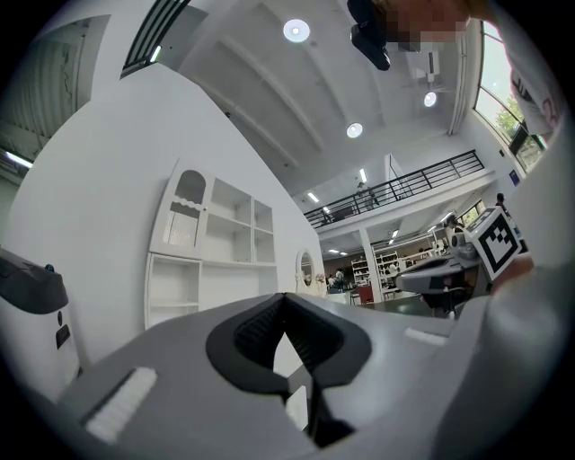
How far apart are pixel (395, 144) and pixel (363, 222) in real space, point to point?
around 387 cm
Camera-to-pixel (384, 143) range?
around 431 cm
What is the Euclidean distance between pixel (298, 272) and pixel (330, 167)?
around 523 cm
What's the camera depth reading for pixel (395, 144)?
around 419 cm
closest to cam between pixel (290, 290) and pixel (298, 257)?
pixel (290, 290)
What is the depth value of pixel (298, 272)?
around 193 cm
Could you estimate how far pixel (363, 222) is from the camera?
around 425 cm
